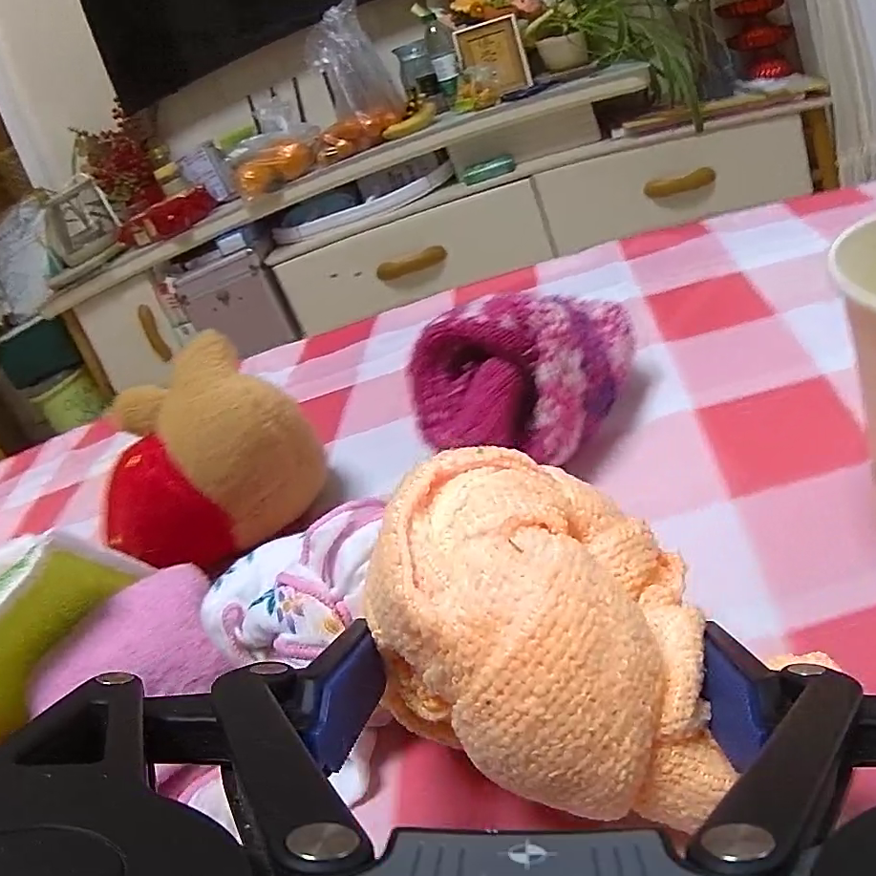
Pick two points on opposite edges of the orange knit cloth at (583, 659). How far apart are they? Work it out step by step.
Actual size ≈ 7.2 cm
Endpoints: (380, 532), (714, 741)
Size in pixels = √((714 − 380)² + (741 − 532)²) = 394 px
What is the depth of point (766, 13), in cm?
125.2
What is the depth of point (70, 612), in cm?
19.9
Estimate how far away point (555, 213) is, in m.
1.293
